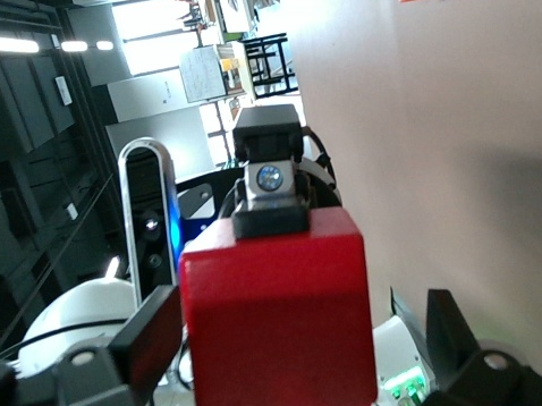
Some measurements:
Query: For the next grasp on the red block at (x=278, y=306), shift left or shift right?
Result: Left.
